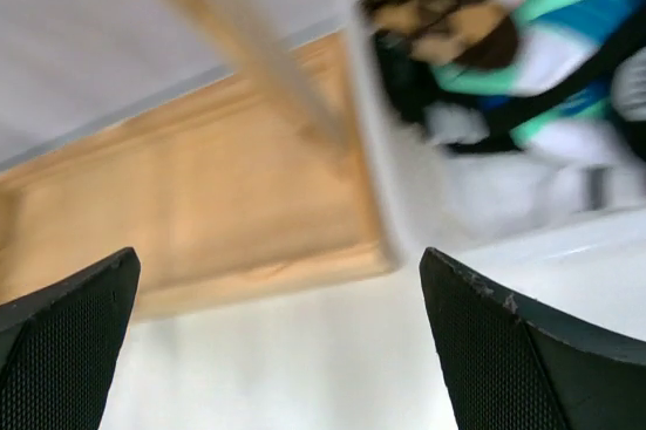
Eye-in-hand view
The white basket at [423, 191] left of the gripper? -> No
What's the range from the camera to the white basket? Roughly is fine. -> 36cm
